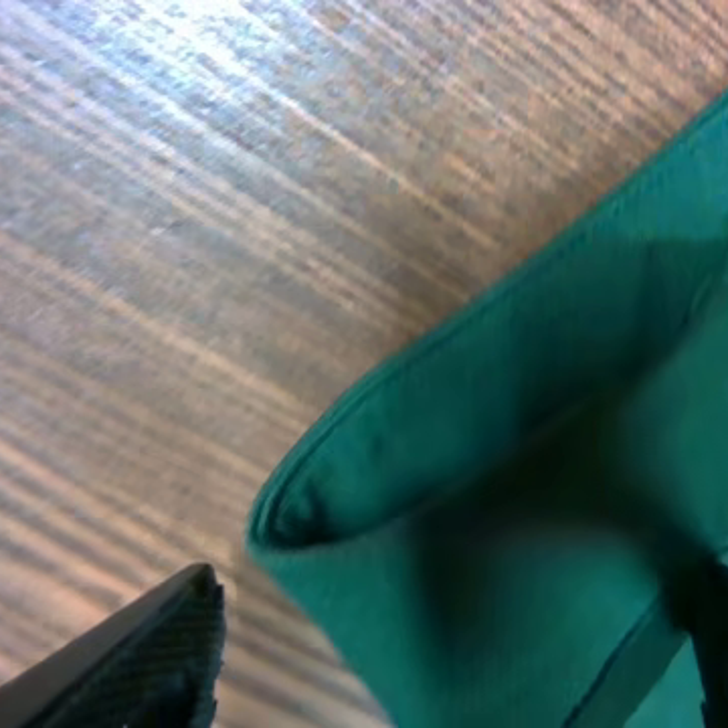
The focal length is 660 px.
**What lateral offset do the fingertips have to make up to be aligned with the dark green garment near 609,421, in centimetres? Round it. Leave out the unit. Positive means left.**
-2

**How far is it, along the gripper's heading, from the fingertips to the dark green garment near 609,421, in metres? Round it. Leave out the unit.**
0.01

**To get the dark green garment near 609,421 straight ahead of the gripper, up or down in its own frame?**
up

